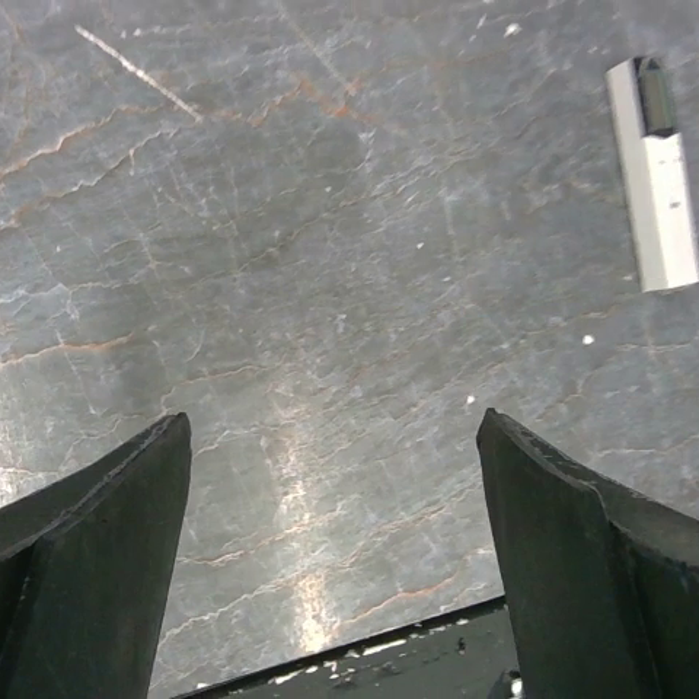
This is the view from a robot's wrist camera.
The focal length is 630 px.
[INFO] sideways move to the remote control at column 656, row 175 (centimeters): right: 21
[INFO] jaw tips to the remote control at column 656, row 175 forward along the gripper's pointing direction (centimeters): 27
